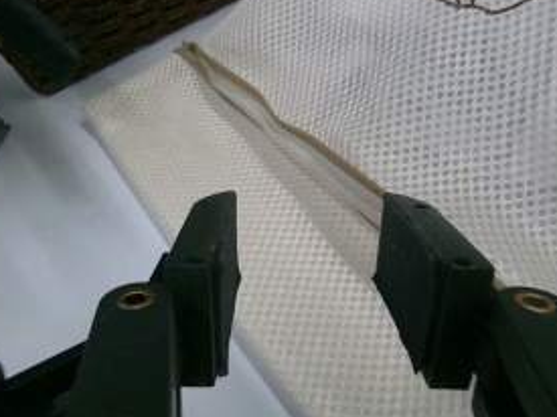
farther of point (491,110) and the zipper at pixel (288,136)	the zipper at pixel (288,136)
point (422,332) z distance from camera	0.08 meters
viewer distance to point (462,339)	0.08 meters
point (379,67) or point (233,114) in front	point (379,67)
point (268,130) depth	0.23 meters
